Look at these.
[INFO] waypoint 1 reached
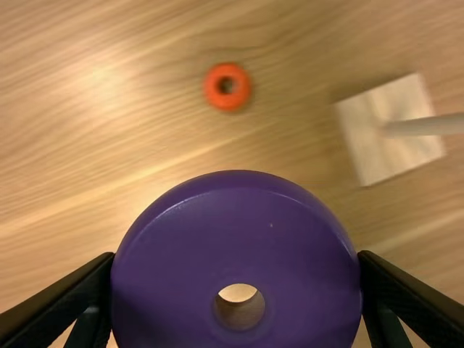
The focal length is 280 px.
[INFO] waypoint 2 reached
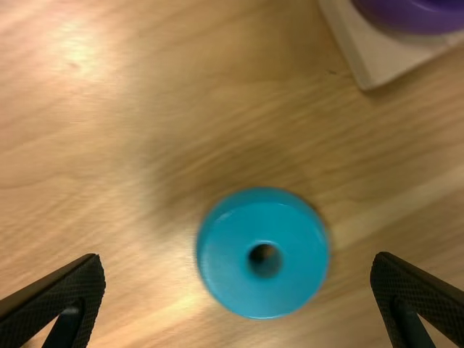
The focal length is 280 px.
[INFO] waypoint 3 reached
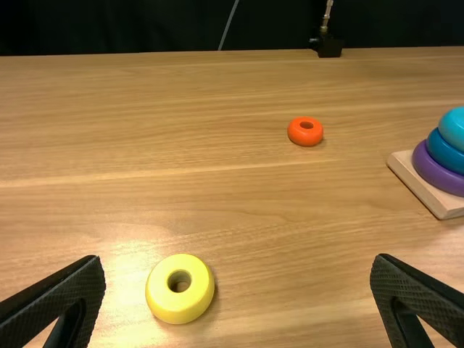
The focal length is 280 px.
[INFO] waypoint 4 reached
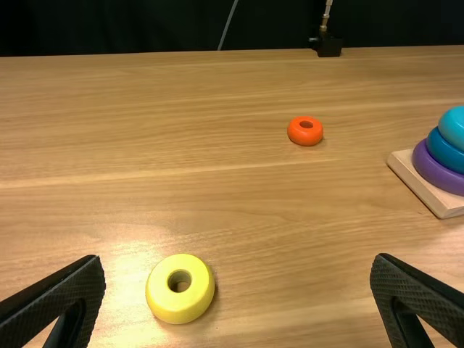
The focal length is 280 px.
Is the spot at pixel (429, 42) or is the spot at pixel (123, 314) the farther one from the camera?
the spot at pixel (429, 42)
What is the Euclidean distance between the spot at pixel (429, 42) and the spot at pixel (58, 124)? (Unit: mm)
898 mm
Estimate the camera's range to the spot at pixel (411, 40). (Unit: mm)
744 mm
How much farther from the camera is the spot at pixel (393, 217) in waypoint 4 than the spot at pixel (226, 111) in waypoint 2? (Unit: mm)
132 mm
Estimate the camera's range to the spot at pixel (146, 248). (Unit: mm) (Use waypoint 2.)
145 mm
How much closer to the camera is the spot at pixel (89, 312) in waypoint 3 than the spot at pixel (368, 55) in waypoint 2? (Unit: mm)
40 mm
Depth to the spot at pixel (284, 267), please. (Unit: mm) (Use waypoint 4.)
227 mm
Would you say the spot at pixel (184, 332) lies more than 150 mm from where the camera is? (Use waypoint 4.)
yes
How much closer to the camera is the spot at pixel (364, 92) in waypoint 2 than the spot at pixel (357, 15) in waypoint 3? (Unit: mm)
553 mm
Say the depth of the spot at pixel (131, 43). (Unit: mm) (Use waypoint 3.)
660 mm
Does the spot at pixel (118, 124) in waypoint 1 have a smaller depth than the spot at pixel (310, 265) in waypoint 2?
no
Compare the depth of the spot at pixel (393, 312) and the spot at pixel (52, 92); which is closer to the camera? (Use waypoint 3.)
the spot at pixel (393, 312)
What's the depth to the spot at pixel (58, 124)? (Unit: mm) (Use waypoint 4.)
366 mm
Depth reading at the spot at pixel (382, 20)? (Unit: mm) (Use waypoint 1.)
273 mm
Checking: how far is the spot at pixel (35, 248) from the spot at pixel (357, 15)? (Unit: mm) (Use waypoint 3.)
791 mm
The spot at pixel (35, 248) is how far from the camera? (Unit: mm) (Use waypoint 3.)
234 mm
